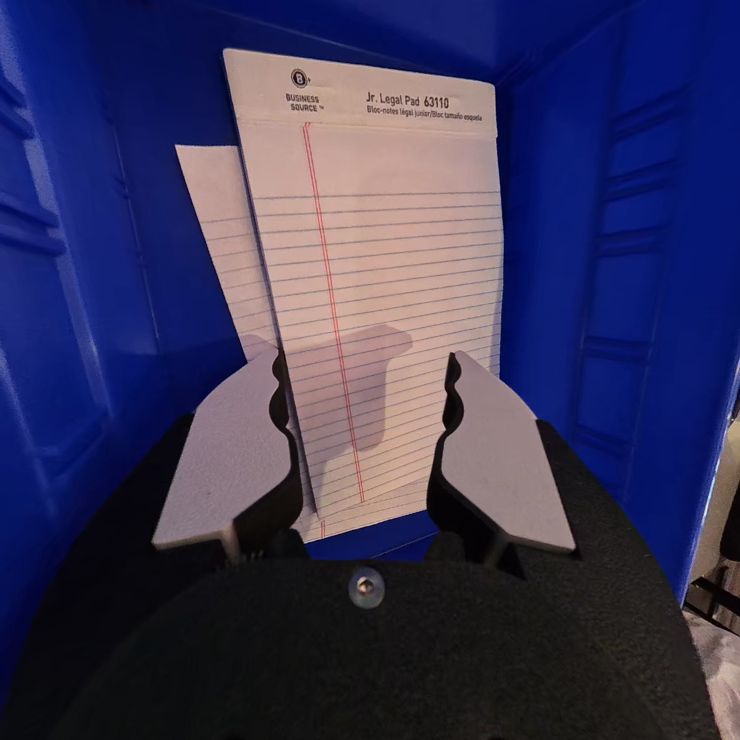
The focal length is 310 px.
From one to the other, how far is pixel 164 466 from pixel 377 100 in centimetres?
16.1

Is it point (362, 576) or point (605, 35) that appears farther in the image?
point (605, 35)

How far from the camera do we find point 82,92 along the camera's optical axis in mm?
89

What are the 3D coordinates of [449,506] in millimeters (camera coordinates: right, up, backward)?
(18, -31, -70)

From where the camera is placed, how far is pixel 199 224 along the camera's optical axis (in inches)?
4.78

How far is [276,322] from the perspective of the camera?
0.457 ft

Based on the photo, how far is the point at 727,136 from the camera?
0.105 meters

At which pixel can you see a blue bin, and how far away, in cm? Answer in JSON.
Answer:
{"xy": [601, 280], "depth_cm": 14.5}

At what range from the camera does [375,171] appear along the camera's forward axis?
0.461 feet

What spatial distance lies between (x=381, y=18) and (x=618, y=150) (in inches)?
4.33

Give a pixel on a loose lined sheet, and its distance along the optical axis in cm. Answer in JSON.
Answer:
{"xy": [224, 248], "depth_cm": 12.6}

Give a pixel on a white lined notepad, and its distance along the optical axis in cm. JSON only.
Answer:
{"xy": [392, 260], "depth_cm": 15.3}

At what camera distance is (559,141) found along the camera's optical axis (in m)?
0.149

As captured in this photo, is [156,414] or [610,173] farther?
[610,173]

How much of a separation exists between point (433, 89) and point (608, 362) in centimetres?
15.1

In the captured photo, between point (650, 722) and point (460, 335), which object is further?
point (460, 335)

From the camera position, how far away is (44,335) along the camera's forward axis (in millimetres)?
64

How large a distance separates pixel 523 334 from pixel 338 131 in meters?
0.140

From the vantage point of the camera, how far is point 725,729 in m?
0.317

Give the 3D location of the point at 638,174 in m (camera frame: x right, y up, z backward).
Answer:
(0.110, 0.080, -0.127)
